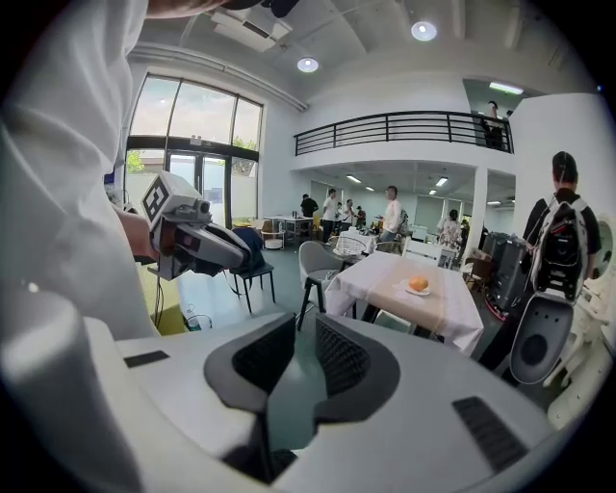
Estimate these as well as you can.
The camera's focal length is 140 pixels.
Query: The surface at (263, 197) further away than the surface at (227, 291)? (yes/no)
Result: Yes.
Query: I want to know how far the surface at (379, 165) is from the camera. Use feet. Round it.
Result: 13
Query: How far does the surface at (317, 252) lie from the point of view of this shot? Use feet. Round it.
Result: 4
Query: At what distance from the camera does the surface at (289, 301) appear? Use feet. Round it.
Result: 6
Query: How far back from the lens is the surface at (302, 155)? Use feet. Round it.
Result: 15
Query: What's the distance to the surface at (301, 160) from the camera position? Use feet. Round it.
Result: 16
